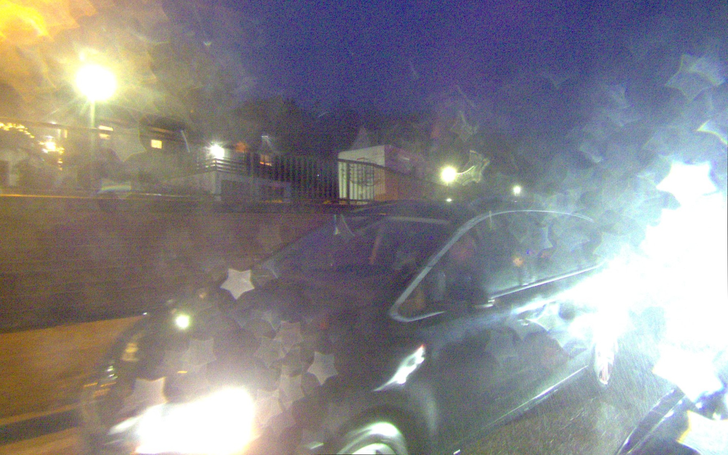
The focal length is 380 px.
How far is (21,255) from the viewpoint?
497cm

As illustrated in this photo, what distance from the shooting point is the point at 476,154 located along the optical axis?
66.6m

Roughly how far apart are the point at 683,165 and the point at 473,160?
29.6 m

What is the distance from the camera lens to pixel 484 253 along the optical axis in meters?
3.02

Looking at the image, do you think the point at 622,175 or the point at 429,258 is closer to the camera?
the point at 429,258

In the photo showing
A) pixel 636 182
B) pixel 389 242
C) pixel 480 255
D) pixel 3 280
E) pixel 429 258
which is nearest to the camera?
pixel 480 255

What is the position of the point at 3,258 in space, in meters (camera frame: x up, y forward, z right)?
(-0.43, 4.86, -4.60)

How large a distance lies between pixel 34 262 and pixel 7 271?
0.28m

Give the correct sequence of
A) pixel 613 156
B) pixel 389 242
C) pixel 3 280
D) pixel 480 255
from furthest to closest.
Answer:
1. pixel 613 156
2. pixel 3 280
3. pixel 389 242
4. pixel 480 255

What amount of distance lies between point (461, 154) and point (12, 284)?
66021 millimetres

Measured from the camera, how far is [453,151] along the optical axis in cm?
6795

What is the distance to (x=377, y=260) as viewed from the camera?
12.7 ft

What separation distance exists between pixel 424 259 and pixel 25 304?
207 inches

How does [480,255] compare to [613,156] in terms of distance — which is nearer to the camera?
[480,255]

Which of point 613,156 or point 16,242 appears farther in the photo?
point 613,156

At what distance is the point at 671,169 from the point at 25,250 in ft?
233

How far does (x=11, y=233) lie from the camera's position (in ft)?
16.1

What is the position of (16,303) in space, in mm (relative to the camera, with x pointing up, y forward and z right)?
(-1016, 4926, -4483)

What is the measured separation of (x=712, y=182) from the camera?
2055 inches

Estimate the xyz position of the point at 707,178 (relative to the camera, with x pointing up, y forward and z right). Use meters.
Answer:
(5.97, 52.04, 48.19)

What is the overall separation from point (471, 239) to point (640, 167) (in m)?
28.1

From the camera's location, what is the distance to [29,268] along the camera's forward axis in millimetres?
5018

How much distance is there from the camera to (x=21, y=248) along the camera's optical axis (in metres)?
4.97
